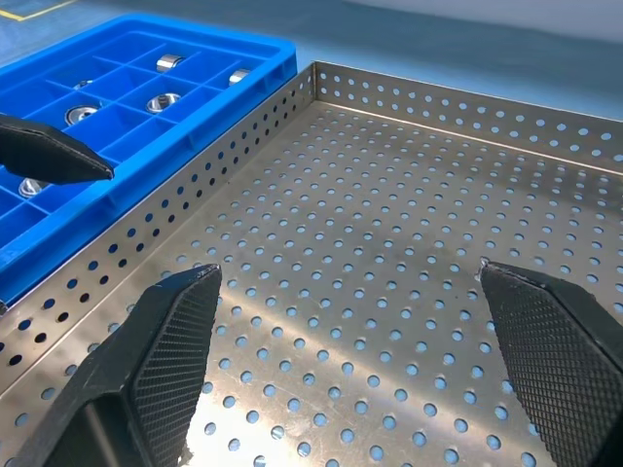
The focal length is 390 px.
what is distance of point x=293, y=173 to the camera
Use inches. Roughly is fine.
14 inches.
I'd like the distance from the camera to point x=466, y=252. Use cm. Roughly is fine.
27 centimetres.
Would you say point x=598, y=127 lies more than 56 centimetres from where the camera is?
No.
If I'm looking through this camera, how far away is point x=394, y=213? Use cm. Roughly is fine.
30 centimetres.
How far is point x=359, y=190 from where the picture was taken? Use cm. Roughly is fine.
32 centimetres.
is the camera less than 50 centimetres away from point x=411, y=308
Yes.
